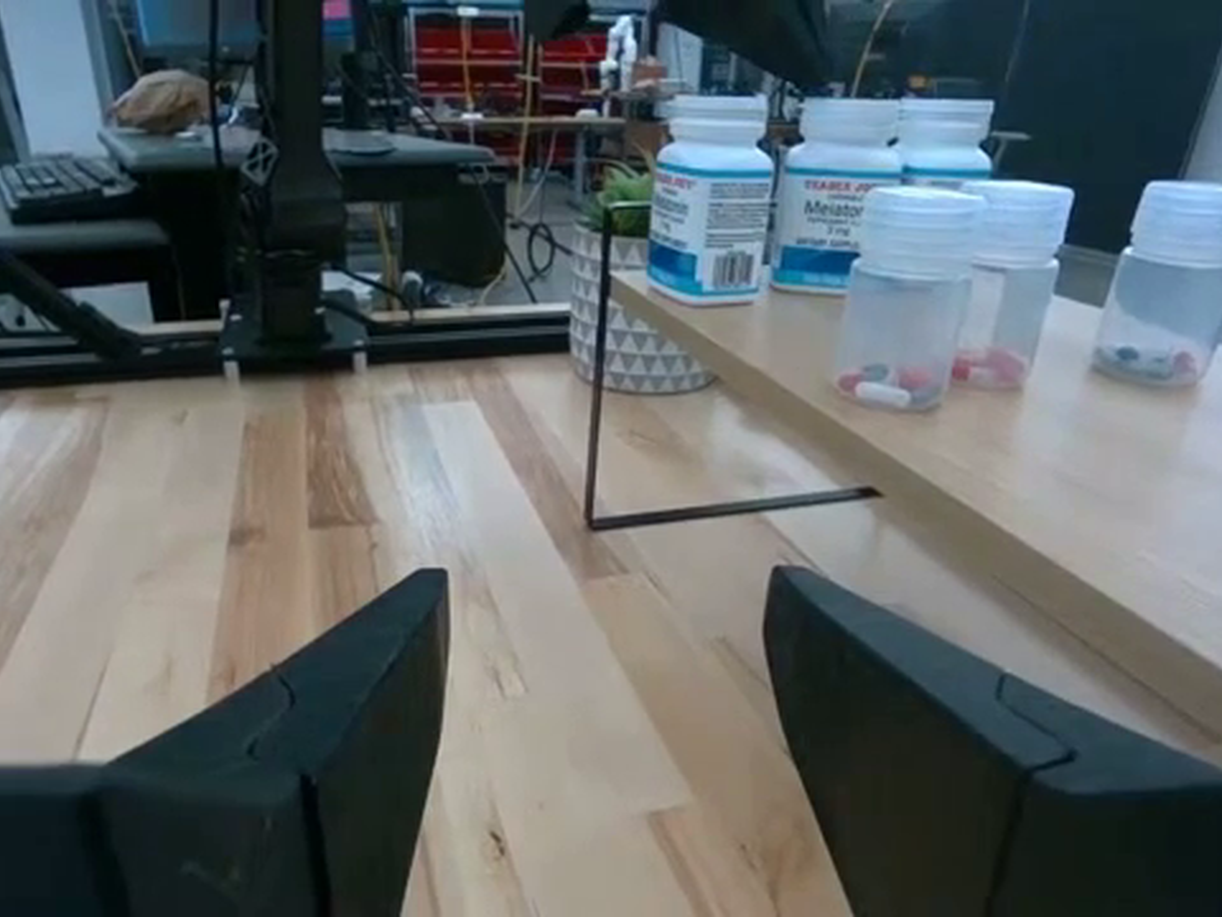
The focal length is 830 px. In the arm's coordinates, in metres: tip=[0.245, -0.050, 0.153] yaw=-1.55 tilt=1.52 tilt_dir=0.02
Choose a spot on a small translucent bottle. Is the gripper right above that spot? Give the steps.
Small translucent bottle: at (912, 268)
Where the gripper would land: below the image
Gap right in the image ≈ 0.098 m
Gap up in the image ≈ 0.145 m
Image right, in the arm's axes = (cos(yaw), sin(yaw)) = (cos(-1.55), sin(-1.55)) = (0.021, -1.000)
Image up, in the arm's axes = (-sin(yaw), cos(yaw)) = (1.000, 0.021)
Move = gap right × image right + gap up × image up = 0.098 × (0.021, -1.000) + 0.145 × (1.000, 0.021) = (0.147, -0.095) m
Goal = tip + move = (0.245, -0.050) + (0.147, -0.095) = (0.392, -0.145) m
Length of the move = √(0.147² + (-0.095)²) = 0.175 m
Lined up (within 0.02 m)? 0.175 ≥ 0.02, so no
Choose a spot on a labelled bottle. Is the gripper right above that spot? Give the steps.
Labelled bottle: at (714, 169)
Where the gripper would land: below the image
Gap right in the image ≈ 0.063 m
Gap up in the image ≈ 0.262 m
Image right, in the arm's axes = (cos(yaw), sin(yaw)) = (cos(-1.55), sin(-1.55)) = (0.021, -1.000)
Image up, in the arm's axes = (-sin(yaw), cos(yaw)) = (1.000, 0.021)
Move = gap right × image right + gap up × image up = 0.063 × (0.021, -1.000) + 0.262 × (1.000, 0.021) = (0.263, -0.057) m
Goal = tip + move = (0.245, -0.050) + (0.263, -0.057) = (0.508, -0.107) m
Length of the move = √(0.263² + (-0.057)²) = 0.269 m
Lined up (within 0.02 m)? 0.269 ≥ 0.02, so no
